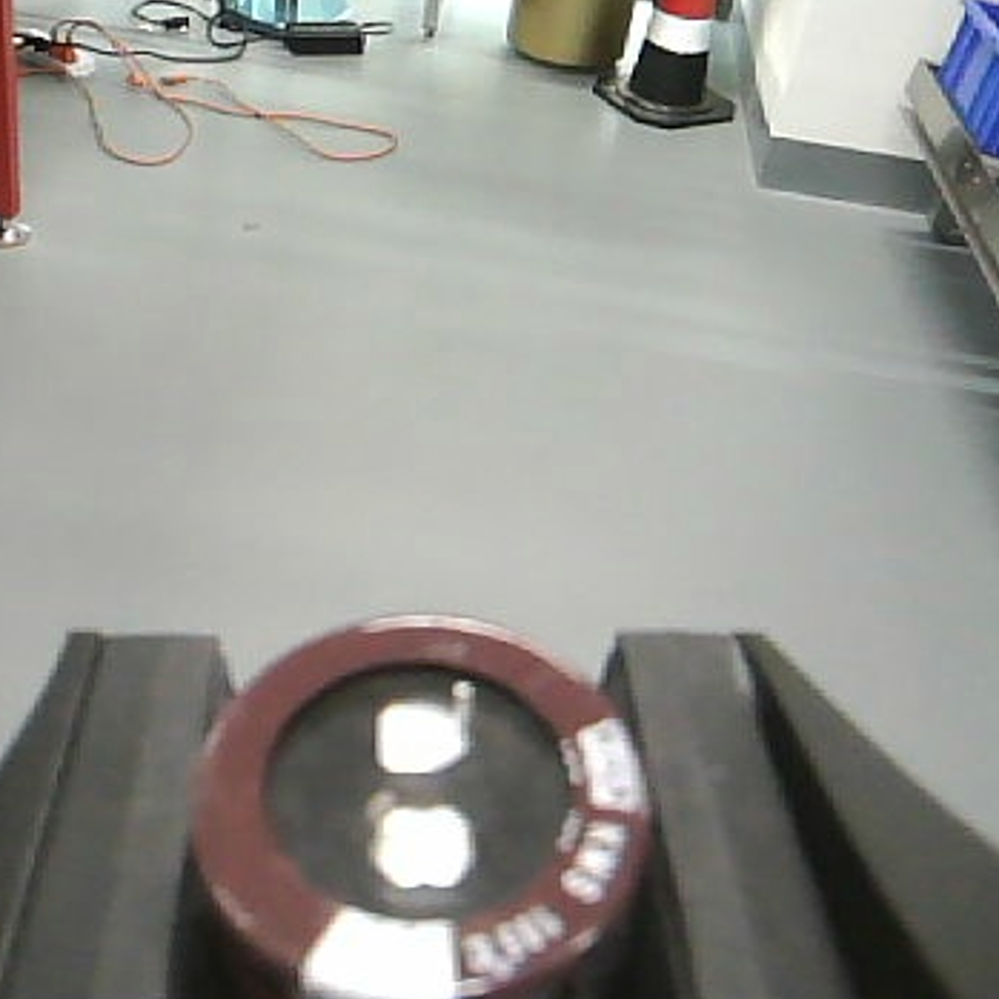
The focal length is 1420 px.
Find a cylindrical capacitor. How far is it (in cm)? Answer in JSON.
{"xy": [425, 825], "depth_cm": 9.4}
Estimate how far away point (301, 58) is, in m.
2.97
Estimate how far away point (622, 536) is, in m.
1.82
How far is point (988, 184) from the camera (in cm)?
203.6
